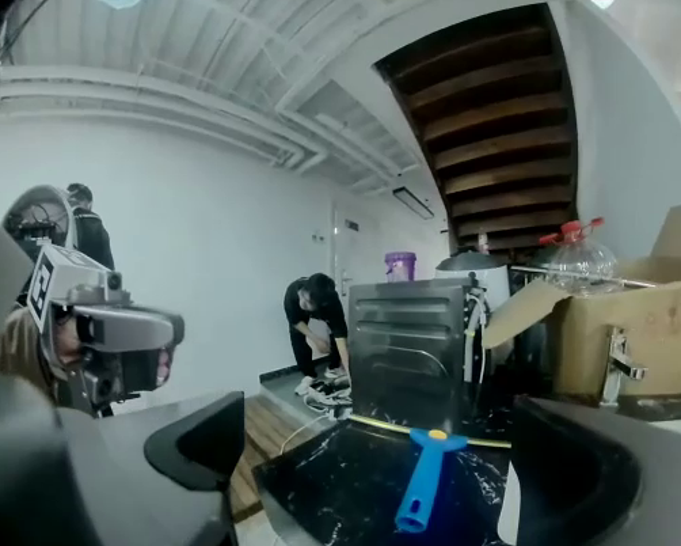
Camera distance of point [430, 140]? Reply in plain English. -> The distance between the lens and point [430, 140] is 1.496 metres.
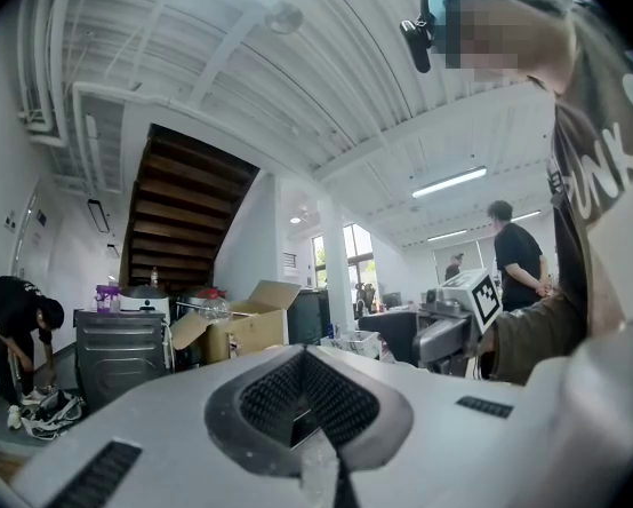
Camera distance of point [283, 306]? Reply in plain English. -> The distance between the lens and point [283, 306] is 1.338 metres.
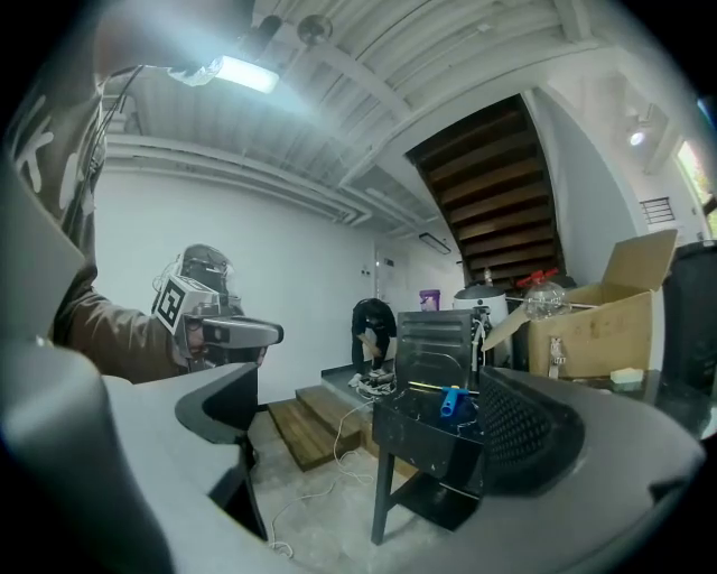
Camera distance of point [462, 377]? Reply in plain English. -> The distance between the lens and point [462, 377] is 0.781 metres.
